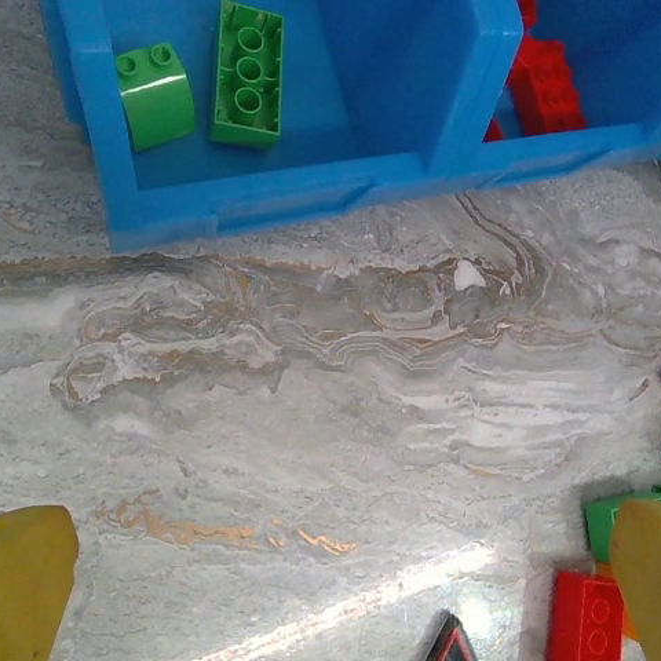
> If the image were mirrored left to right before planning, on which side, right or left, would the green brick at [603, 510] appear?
left
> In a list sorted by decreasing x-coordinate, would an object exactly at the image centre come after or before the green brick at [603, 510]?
after
